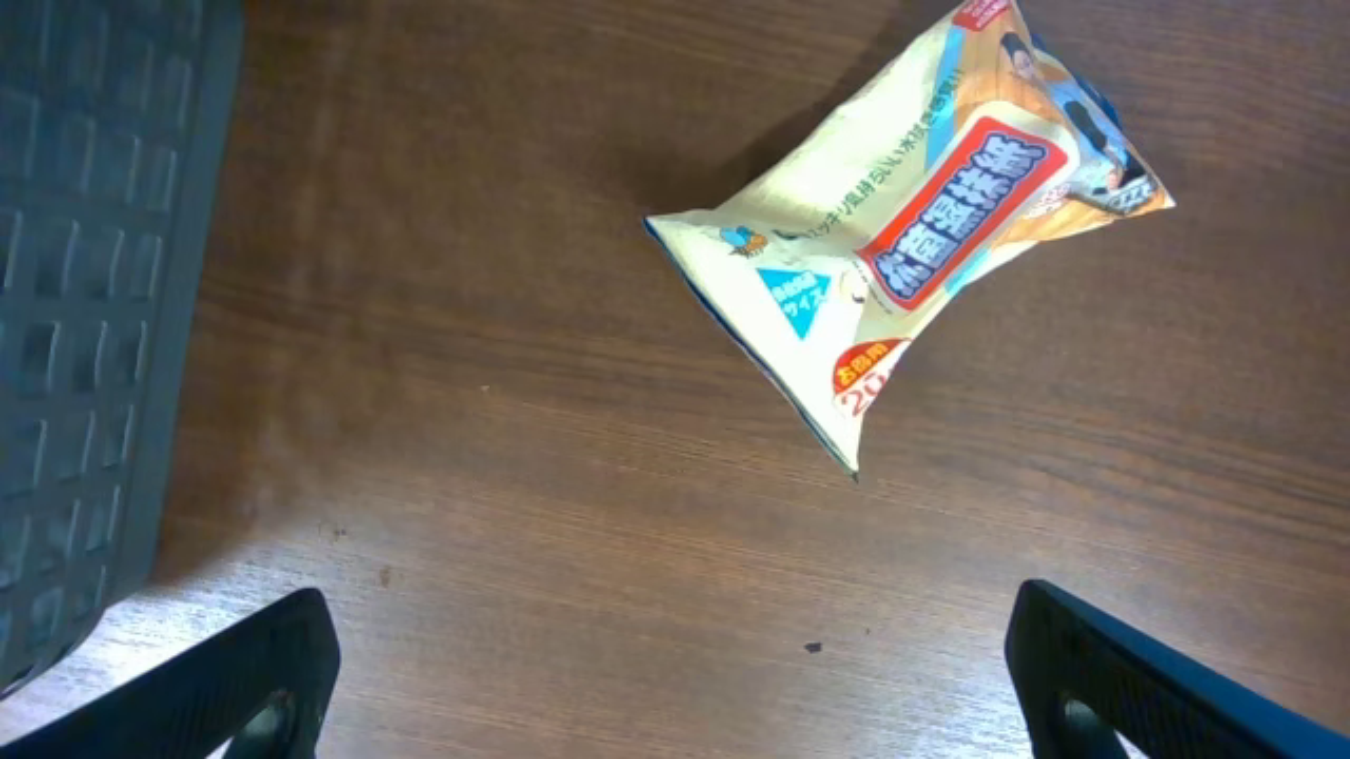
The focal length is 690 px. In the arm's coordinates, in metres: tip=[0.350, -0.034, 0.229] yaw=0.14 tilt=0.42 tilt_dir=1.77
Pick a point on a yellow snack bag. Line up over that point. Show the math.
Yellow snack bag: pixel (973, 161)
Spot straight below the gripper: (687, 436)
Offset right in the image ~ 0.116 m
Offset up in the image ~ 0.120 m
Image right, in the arm's axes = (cos(yaw), sin(yaw)) = (cos(0.14), sin(0.14)) = (0.990, 0.140)
Image up, in the arm's axes = (-sin(yaw), cos(yaw)) = (-0.140, 0.990)
Move = offset right * image right + offset up * image up = 0.116 * (0.990, 0.140) + 0.120 * (-0.140, 0.990) = (0.098, 0.135) m
Goal = tip + move = (0.350, -0.034) + (0.098, 0.135) = (0.448, 0.101) m
Distance to move = sqrt(0.098**2 + 0.135**2) = 0.167 m
Lined up before the move (within 0.02 m)? 0.167 >= 0.02, so no
